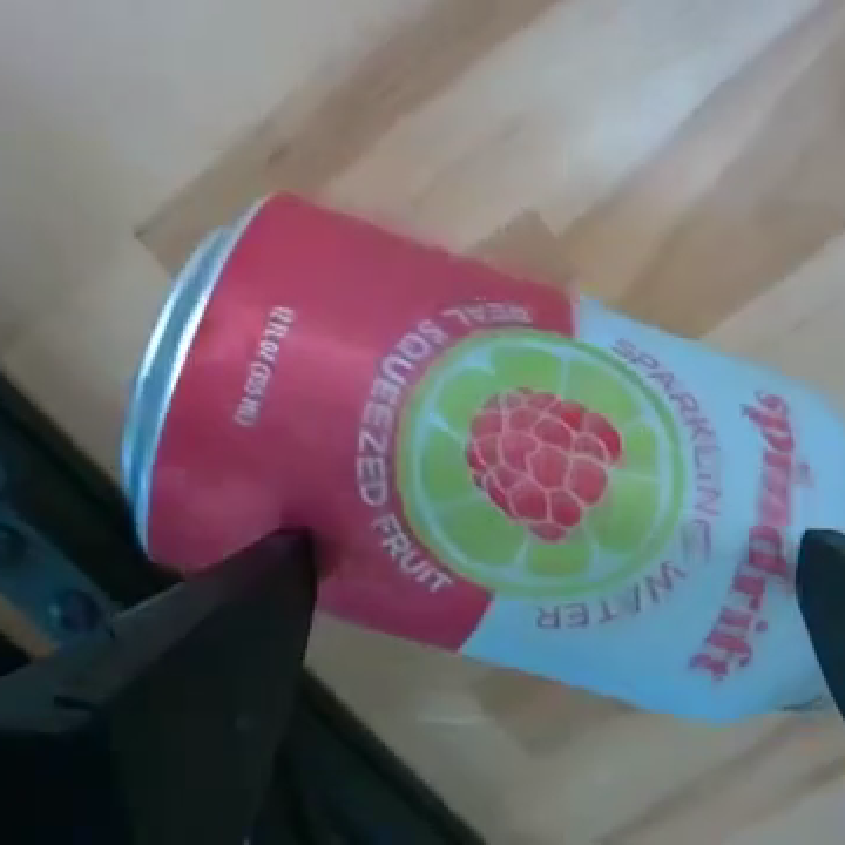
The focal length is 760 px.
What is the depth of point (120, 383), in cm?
16.6
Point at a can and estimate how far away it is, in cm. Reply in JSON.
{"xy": [557, 477], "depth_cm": 10.5}
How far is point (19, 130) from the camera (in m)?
0.145
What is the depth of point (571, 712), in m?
0.206
